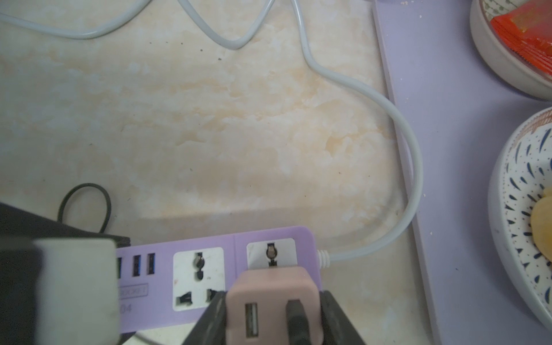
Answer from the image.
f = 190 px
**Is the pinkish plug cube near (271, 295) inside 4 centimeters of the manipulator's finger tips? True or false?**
true

